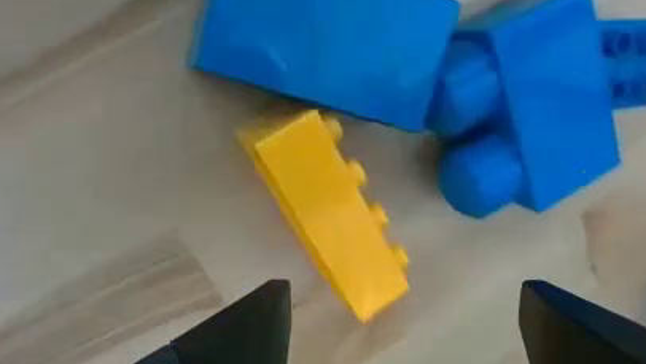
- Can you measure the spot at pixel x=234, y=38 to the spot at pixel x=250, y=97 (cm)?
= 3.6
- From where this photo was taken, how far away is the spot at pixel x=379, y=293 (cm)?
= 15.3
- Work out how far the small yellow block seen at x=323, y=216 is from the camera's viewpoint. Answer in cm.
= 14.2
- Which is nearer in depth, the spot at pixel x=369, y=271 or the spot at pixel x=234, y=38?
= spot at pixel x=234, y=38
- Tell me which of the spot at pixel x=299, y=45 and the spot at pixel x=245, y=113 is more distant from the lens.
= spot at pixel x=245, y=113
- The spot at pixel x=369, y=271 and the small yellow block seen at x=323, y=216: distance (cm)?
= 2.3
